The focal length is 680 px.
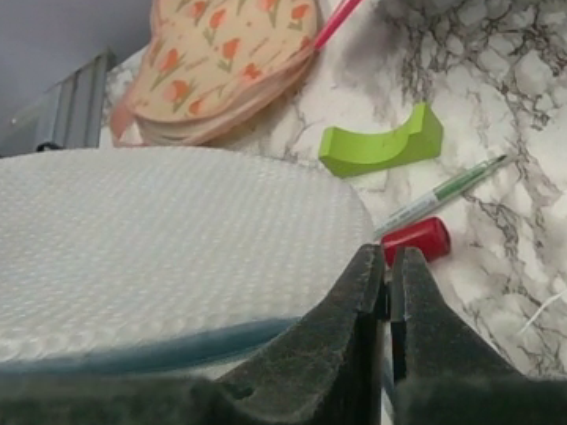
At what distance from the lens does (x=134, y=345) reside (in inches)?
5.94

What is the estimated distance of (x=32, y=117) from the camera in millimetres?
839

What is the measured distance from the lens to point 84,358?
0.15 m

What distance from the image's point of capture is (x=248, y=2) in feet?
2.02

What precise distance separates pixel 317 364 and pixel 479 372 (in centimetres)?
2.0

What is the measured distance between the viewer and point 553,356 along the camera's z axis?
0.29 m

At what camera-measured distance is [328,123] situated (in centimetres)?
49.4

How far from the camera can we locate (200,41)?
62.9 cm

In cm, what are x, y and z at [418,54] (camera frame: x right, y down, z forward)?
(9.7, -11.4, 47.8)

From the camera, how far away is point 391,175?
425mm

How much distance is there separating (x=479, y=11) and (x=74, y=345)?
0.40 metres

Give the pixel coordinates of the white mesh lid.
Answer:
[111,240]

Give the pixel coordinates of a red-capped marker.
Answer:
(426, 236)

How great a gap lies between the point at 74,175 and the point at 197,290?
0.236 feet

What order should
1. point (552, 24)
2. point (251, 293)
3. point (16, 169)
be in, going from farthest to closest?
point (552, 24)
point (16, 169)
point (251, 293)

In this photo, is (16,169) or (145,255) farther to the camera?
(16,169)

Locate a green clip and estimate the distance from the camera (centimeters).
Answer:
(378, 142), 43.7 centimeters

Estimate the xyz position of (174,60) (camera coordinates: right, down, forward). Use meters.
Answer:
(-0.094, -0.136, 0.630)

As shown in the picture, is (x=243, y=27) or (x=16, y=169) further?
(x=243, y=27)

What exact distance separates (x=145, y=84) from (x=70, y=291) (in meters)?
0.48
